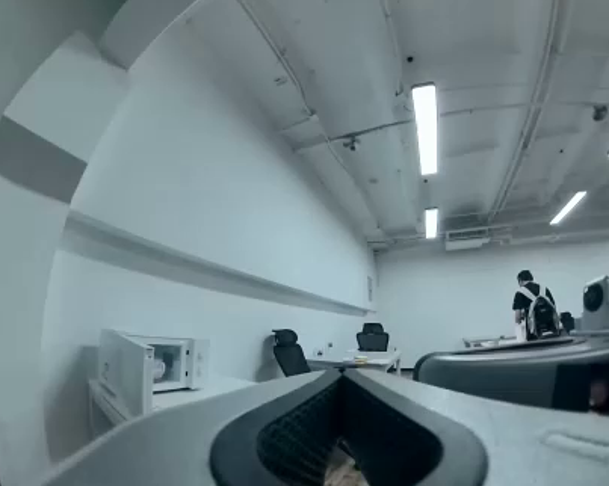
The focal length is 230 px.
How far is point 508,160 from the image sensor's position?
8.426 feet

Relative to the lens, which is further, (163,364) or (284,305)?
(284,305)

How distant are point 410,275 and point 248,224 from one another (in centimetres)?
432.4

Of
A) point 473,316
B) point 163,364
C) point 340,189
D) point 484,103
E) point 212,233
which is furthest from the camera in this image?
point 473,316

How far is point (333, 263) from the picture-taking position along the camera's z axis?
10.415 feet

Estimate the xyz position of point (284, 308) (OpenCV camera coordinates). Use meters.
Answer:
(-0.216, 0.686, 2.346)

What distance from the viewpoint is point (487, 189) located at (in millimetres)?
3250

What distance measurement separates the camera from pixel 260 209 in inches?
78.21

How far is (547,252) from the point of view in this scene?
3.421 m

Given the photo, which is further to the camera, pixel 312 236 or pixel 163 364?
pixel 312 236

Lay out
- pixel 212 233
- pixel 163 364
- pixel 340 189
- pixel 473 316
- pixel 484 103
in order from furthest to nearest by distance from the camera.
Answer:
1. pixel 473 316
2. pixel 340 189
3. pixel 484 103
4. pixel 212 233
5. pixel 163 364

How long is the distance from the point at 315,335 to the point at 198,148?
7.858ft

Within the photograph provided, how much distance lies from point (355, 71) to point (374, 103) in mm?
416

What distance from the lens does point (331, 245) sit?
127.44 inches

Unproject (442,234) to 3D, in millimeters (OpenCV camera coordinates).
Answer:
(2942, -217, 4340)

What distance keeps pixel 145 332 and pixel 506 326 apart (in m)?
5.789

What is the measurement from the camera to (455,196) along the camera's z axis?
3.612 meters

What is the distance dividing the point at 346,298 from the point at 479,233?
329.4 cm

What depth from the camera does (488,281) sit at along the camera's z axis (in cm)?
396.0

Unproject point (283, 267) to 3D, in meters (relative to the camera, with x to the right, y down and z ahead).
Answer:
(-0.202, 0.234, 2.156)

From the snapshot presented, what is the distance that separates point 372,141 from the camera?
2712 mm

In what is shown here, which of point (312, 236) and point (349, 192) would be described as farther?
point (349, 192)

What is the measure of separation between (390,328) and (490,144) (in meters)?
4.176
